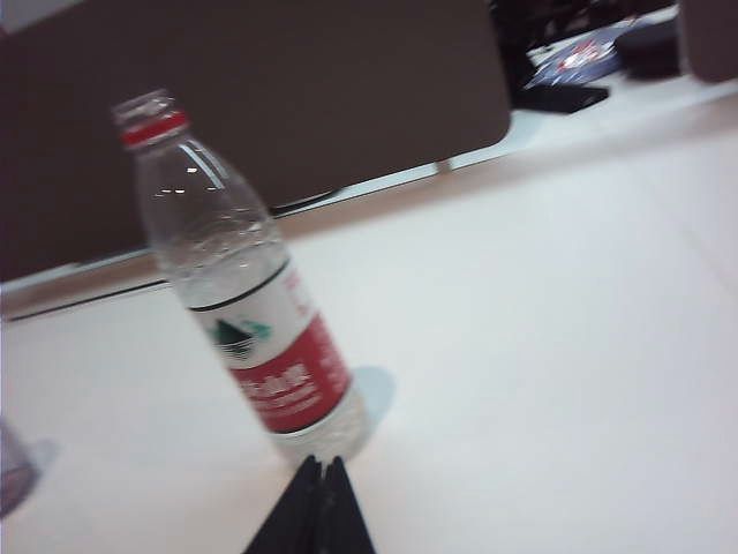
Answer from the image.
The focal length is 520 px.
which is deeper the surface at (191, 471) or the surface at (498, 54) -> surface at (498, 54)
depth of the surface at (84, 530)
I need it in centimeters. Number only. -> 34.9
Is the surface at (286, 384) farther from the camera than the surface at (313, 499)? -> Yep
